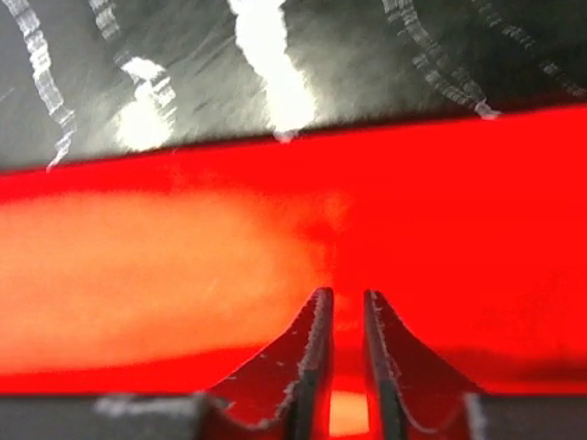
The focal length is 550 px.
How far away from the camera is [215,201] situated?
6.19 inches

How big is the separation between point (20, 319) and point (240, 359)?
8.1cm

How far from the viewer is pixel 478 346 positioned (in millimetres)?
146

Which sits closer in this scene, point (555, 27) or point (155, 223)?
point (555, 27)

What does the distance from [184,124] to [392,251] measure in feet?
0.22

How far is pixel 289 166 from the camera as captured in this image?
146 millimetres

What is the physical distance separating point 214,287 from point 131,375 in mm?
51

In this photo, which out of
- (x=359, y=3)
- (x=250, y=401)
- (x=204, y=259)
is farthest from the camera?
(x=204, y=259)

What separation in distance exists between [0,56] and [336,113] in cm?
9.8

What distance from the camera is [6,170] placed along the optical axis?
0.595ft

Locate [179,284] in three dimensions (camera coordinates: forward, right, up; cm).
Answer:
(17.1, -3.5, -2.0)

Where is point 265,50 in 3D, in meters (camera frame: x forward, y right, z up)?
(0.136, -0.007, 0.041)

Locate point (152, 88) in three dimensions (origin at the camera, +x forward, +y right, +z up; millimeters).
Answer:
(151, -37, 35)

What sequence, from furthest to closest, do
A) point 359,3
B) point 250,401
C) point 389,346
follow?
point 359,3 → point 389,346 → point 250,401

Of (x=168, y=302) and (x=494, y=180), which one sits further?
(x=168, y=302)

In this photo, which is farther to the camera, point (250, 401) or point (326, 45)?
point (326, 45)

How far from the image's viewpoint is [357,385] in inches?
6.41

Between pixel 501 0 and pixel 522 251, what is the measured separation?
0.06 metres

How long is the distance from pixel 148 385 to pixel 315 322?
97 mm

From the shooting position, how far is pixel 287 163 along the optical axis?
146mm

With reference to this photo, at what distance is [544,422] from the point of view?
0.03 m

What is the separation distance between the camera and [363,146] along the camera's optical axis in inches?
5.41

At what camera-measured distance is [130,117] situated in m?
0.16
